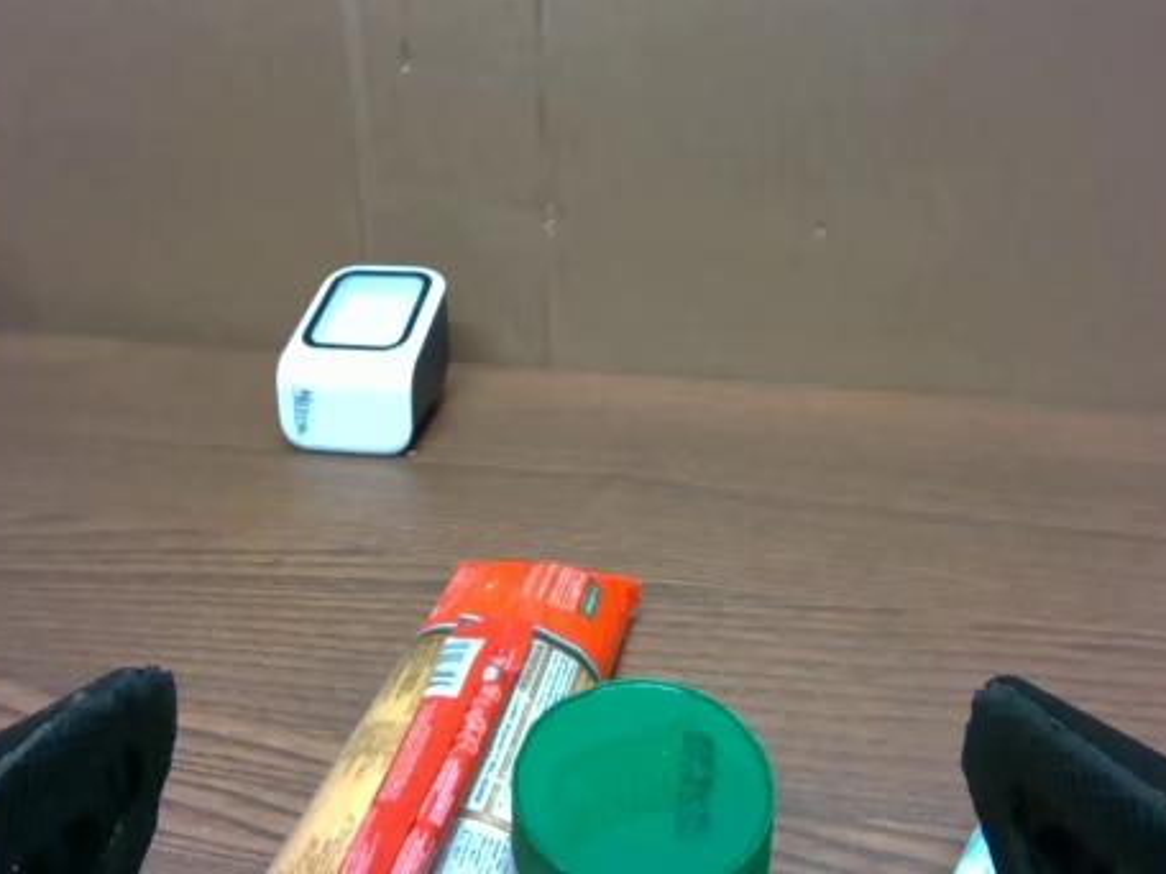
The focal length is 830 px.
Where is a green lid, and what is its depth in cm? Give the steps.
Location: (640, 773)
Endpoints: (515, 778), (770, 778)
Size in the image = 770 - 515 = 255 px
Actual size ≈ 6.2 cm
Depth = focal length * actual size / size in the image = 830 * 6.2 / 255 = 20.2 cm
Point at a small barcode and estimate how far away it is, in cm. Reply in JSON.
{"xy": [458, 655], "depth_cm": 30.1}
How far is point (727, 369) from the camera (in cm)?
61.8
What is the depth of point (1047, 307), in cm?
54.8
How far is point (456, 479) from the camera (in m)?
0.50
